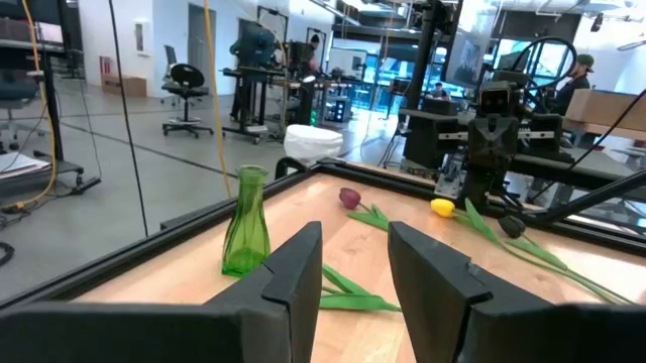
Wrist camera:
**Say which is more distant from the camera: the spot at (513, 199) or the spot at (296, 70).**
the spot at (296, 70)

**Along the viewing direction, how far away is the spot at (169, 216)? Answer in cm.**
approximately 243 centimeters

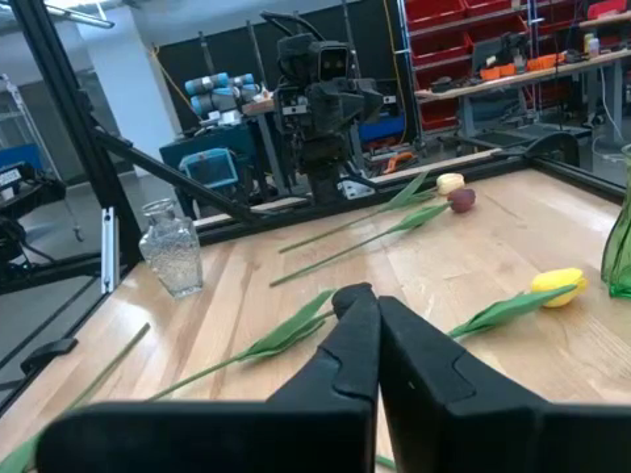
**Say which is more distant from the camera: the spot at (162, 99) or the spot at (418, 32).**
the spot at (162, 99)

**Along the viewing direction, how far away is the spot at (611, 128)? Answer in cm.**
approximately 329 centimeters

